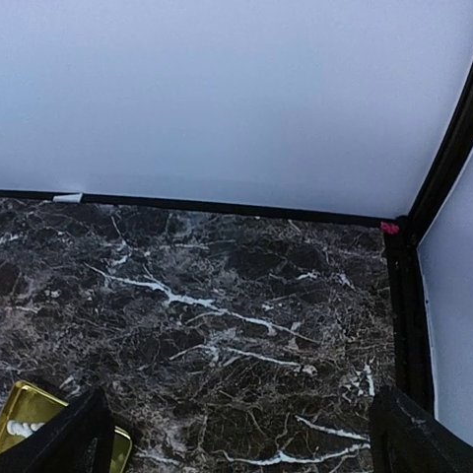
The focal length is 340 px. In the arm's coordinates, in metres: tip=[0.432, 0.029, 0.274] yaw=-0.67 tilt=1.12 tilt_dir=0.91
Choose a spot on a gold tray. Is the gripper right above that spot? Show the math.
Gold tray: pixel (29, 404)
Where the gripper would land: (245, 449)
Offset right in the image ≈ -0.261 m
Offset up in the image ≈ 0.023 m
Image right, in the arm's axes = (cos(yaw), sin(yaw)) = (cos(-0.67), sin(-0.67)) = (0.784, -0.621)
Image up, in the arm's axes = (-sin(yaw), cos(yaw)) = (0.621, 0.784)
Move = offset right × image right + offset up × image up = -0.261 × (0.784, -0.621) + 0.023 × (0.621, 0.784) = (-0.190, 0.180) m
Target = tip + move = (0.432, 0.029) + (-0.190, 0.180) = (0.242, 0.209) m
Length of the move = √((-0.190)² + 0.180²) = 0.262 m
Lined up (within 0.02 m)? 0.262 ≥ 0.02, so no
